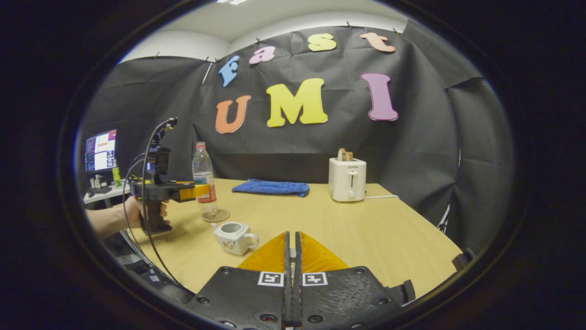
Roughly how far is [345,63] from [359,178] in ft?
2.389

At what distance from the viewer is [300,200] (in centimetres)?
53.5

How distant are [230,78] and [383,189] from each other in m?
1.380

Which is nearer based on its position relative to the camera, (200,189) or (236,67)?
(200,189)

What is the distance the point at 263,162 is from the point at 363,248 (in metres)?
0.708

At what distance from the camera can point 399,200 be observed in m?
0.440

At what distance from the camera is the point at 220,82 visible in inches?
36.41

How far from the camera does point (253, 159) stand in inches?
32.89

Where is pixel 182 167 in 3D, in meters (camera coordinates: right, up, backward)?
(-0.949, 0.017, -0.961)

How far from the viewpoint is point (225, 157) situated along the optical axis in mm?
914

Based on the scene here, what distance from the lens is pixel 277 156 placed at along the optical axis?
781mm

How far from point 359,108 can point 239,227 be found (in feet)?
2.297

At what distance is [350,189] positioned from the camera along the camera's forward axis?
474 millimetres

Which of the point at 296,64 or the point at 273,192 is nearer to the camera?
the point at 273,192

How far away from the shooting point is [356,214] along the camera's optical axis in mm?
392

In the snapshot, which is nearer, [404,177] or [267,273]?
[267,273]

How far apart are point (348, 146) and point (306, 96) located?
378mm

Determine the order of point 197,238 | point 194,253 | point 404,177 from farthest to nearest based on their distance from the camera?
point 404,177, point 197,238, point 194,253

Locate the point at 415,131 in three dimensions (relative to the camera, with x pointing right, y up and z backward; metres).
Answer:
(0.580, 0.204, -0.495)

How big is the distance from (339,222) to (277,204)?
242 mm

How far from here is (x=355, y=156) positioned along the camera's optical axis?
65.7 centimetres

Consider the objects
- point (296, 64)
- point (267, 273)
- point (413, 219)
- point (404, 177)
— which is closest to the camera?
point (267, 273)

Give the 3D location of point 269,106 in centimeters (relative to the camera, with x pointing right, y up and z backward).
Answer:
(-14.7, 42.0, -78.0)
